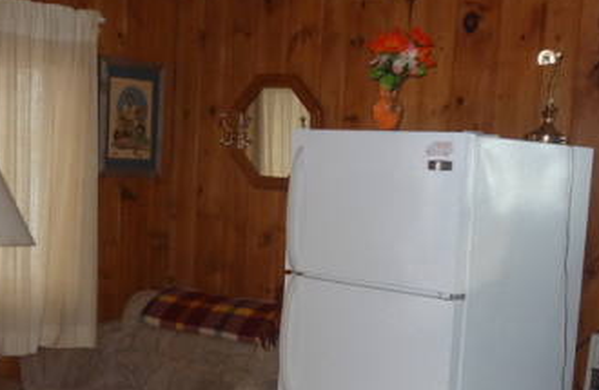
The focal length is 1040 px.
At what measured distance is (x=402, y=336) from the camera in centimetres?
346

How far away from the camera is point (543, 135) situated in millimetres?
3827

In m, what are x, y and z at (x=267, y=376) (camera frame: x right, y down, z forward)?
(-0.12, 0.71, 4.03)

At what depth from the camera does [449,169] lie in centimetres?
337

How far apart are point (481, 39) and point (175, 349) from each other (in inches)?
73.4

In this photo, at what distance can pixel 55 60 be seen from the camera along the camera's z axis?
14.8ft

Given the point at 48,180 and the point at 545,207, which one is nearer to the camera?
the point at 545,207

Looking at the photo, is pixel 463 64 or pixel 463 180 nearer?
pixel 463 180

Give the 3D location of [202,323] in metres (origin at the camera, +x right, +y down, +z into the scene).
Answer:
(-0.43, 0.57, 4.59)

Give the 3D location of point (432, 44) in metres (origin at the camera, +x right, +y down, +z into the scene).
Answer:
(0.55, -0.61, 4.35)

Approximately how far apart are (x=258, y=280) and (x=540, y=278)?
1.62 meters

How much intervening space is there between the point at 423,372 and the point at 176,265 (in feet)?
6.94

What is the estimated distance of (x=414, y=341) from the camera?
3.43 m

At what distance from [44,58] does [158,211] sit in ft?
3.47

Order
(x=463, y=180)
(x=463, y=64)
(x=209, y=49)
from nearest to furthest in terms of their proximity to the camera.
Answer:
(x=463, y=180) → (x=463, y=64) → (x=209, y=49)

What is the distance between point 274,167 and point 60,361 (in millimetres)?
1316

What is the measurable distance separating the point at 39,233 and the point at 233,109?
111 centimetres

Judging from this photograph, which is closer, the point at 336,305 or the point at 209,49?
the point at 336,305

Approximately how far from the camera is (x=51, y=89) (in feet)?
14.8

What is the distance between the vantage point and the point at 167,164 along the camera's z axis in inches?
206

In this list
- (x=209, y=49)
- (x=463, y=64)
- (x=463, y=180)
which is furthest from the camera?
(x=209, y=49)

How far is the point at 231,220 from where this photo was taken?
5.02 m

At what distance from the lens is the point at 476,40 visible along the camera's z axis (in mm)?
4275
